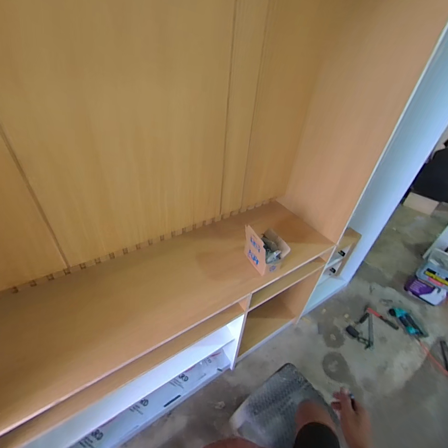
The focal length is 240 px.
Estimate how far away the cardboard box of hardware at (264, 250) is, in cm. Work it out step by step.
Endpoints: (267, 230), (267, 273)
Physical span ≈ 19.2 cm
Span in the image = 273 - 230 = 43 px
Distance = focal length * physical span / span in the image = 240 * 19.2 / 43 = 107.2 cm
